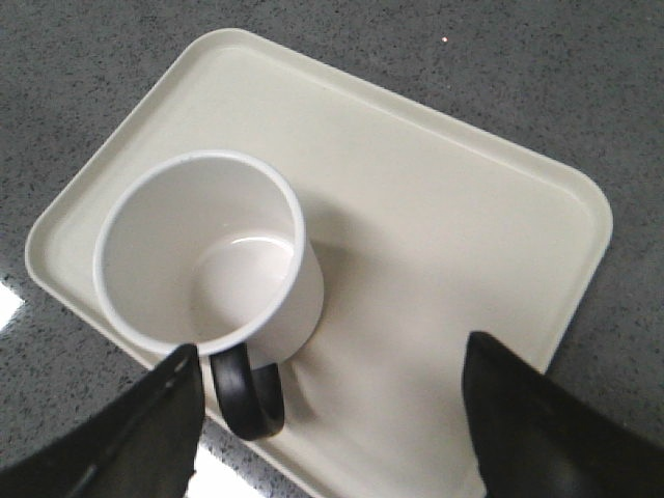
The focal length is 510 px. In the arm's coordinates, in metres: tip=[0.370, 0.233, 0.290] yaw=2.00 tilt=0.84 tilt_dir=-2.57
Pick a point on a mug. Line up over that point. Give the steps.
Mug: pixel (205, 261)
Spot straight below the gripper: (395, 441)
Offset right in the picture ≈ -0.107 m
Offset up in the picture ≈ 0.105 m
Picture right, in the arm's axes = (cos(yaw), sin(yaw)) = (cos(2.00), sin(2.00)) = (-0.416, 0.909)
Picture up, in the arm's axes = (-sin(yaw), cos(yaw)) = (-0.909, -0.416)
Move = offset right × picture right + offset up × picture up = -0.107 × (-0.416, 0.909) + 0.105 × (-0.909, -0.416) = (-0.051, -0.141) m
New position = tip + move = (0.370, 0.233) + (-0.051, -0.141) = (0.319, 0.092) m
Length of the move = √((-0.051)² + (-0.141)²) = 0.150 m
Lined up before the move (within 0.02 m)? 0.150 ≥ 0.02, so no
